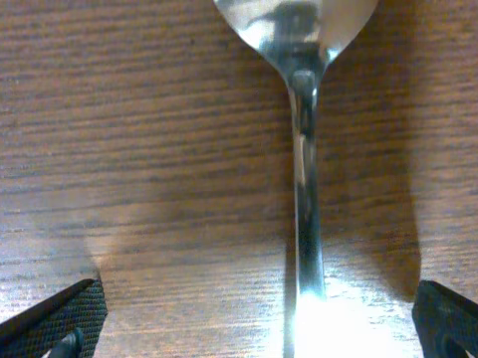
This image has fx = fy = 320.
Q: At what distance from the camera does the spoon appear in inches?
A: about 2.9 in
Q: Distance and direction, both horizontal and vertical, from the gripper's aim to the spoon in inches?
A: right: 0.4 in; up: 2.8 in
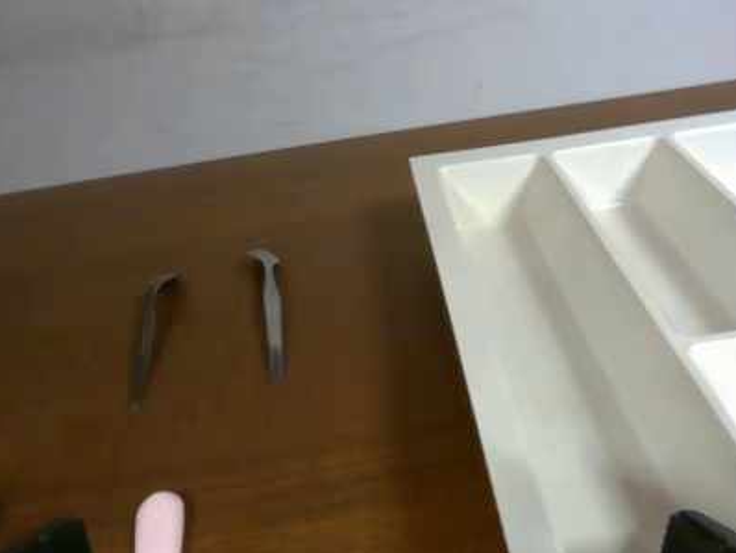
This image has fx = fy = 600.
Q: At what distance from the camera does the tray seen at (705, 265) appear in inches?
A: about 14.1 in
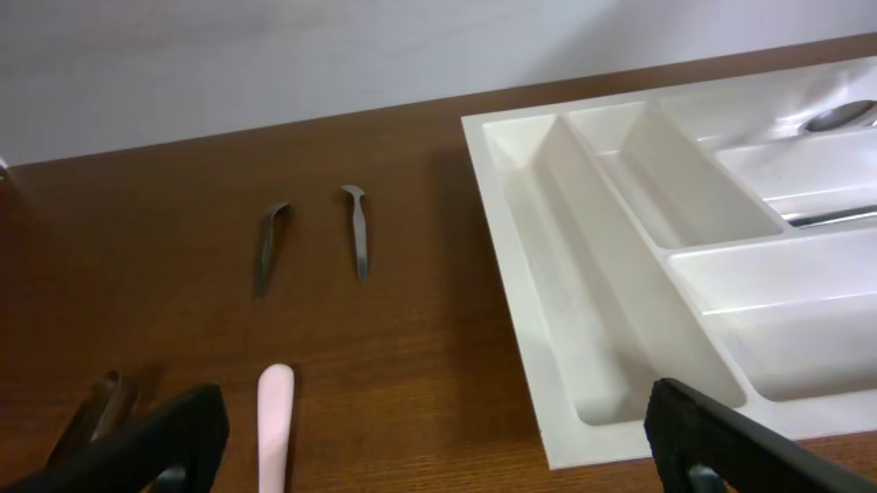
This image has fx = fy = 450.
Q: At what distance from the camera does the pink handle appear in inches?
A: about 10.8 in
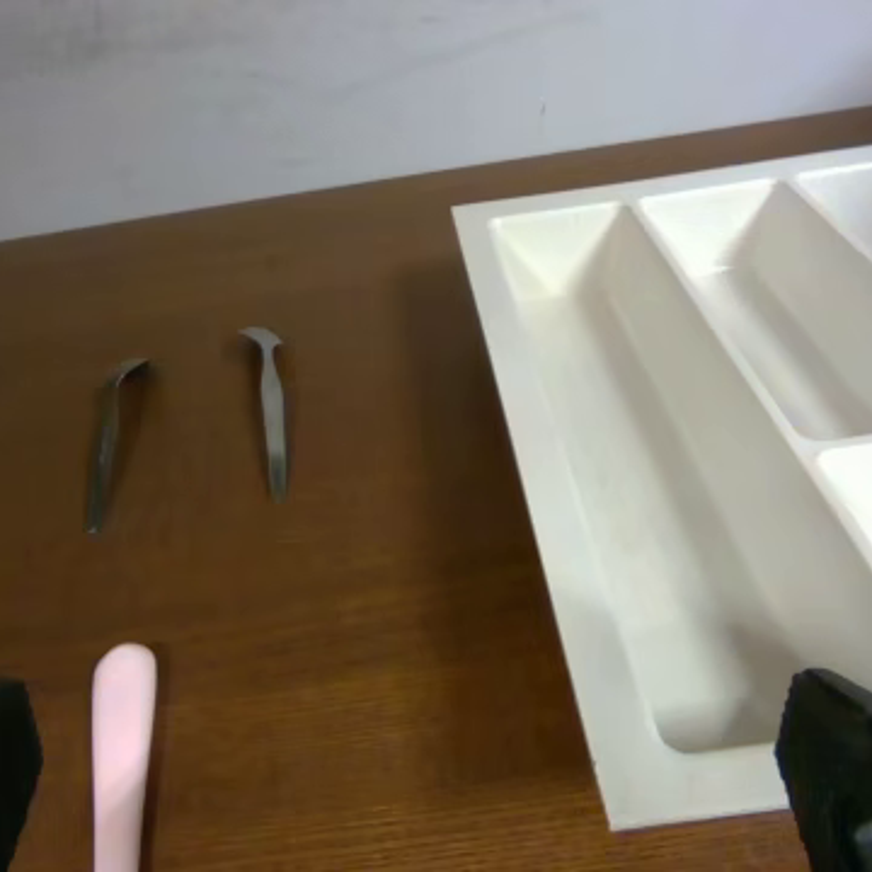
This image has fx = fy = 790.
Q: At what distance from the camera does the tray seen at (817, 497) appear in inches?
A: about 9.5 in
